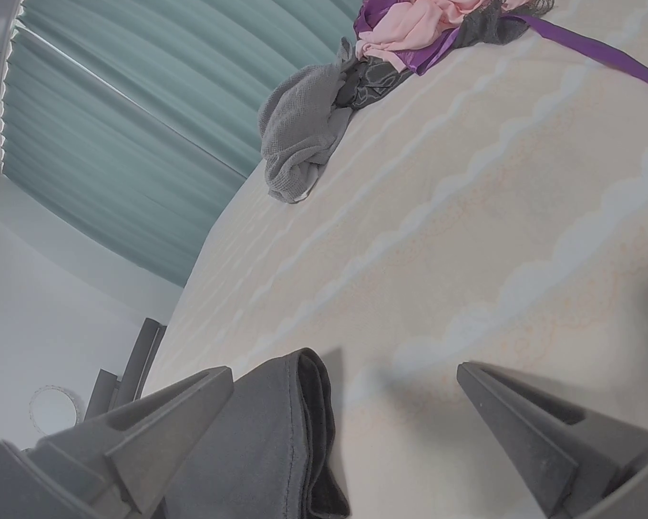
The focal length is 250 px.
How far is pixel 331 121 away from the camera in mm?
353

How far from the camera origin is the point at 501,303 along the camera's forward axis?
0.274 ft

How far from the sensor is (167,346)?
0.755m

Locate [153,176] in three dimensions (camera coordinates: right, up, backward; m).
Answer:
(-1.303, 0.606, -1.607)

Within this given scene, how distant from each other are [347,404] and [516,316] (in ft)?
0.301

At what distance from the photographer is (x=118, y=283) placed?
2.034 meters

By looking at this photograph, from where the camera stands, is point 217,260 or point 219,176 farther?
point 219,176

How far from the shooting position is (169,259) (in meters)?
2.236

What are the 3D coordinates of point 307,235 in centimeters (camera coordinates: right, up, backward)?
(-1.8, 2.5, -26.1)

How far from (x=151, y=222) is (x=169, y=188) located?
454mm

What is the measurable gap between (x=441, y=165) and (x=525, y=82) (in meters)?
0.088

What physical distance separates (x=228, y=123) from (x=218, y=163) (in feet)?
0.975

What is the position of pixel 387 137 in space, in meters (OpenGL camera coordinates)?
(0.064, 0.122, -0.228)

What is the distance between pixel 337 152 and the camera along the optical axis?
32.3 cm

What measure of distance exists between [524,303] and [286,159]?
1.011ft

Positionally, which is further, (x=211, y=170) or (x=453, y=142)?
(x=211, y=170)

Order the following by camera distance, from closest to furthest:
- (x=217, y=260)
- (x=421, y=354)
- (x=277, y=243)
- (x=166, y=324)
(x=421, y=354), (x=277, y=243), (x=217, y=260), (x=166, y=324)

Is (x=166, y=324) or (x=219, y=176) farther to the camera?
(x=166, y=324)

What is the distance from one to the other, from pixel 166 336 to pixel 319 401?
1032mm

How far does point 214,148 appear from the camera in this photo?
149.5cm

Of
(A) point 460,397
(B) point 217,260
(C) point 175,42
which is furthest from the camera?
(C) point 175,42

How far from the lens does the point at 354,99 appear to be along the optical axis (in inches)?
13.71

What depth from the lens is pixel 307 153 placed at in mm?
322
